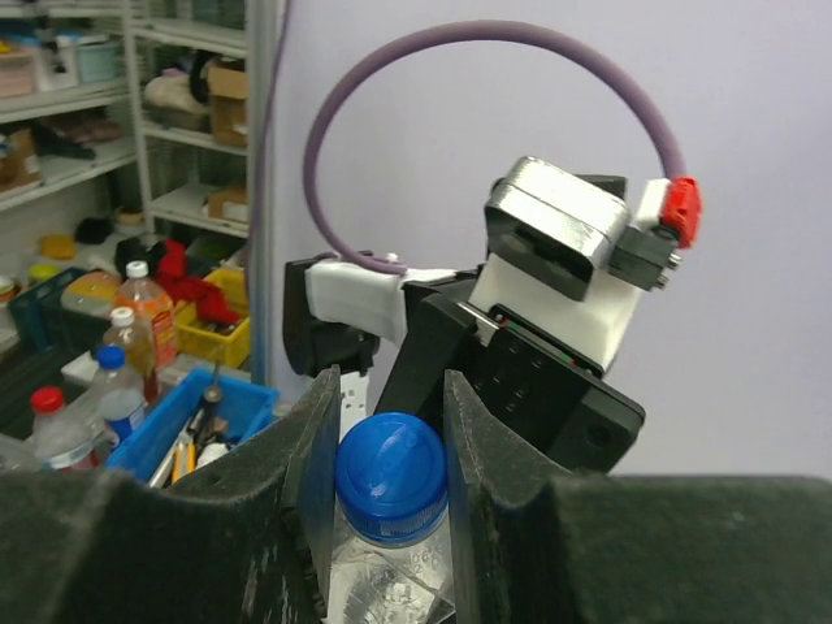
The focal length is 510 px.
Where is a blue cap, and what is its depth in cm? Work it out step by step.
Location: (391, 462)
Edges: (391, 412), (391, 542)
Size in pixels = 542 - 412 = 130 px
Physical size ~ 2.9 cm
Depth = focal length * physical size / size in pixels = 510 * 2.9 / 130 = 11.4 cm
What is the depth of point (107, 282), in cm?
220.0
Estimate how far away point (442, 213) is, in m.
0.701
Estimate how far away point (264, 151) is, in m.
0.696
